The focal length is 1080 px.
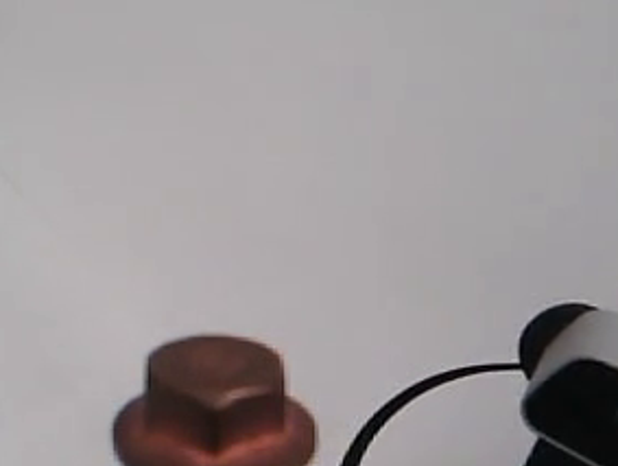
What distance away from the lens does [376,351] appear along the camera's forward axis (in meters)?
0.739

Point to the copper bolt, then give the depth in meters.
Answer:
[217,410], 0.098 meters

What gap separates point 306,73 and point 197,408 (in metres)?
0.638

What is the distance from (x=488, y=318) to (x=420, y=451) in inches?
4.10

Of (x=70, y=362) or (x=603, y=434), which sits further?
(x=70, y=362)

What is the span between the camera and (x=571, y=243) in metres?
0.699

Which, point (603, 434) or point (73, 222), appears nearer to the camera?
point (603, 434)

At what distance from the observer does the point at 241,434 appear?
3.96 inches

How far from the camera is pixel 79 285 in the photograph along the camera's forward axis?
758 millimetres

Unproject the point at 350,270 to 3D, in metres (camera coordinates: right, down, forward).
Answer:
(0.028, 0.025, 0.736)

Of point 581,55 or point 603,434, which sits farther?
point 581,55

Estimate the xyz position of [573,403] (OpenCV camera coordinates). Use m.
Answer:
(0.049, 0.032, 0.206)

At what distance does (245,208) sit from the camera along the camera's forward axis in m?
0.748

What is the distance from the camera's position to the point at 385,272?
0.730 meters

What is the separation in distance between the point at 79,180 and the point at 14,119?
6.8 cm

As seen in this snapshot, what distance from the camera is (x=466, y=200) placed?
0.711 metres

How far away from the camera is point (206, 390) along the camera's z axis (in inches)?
3.89
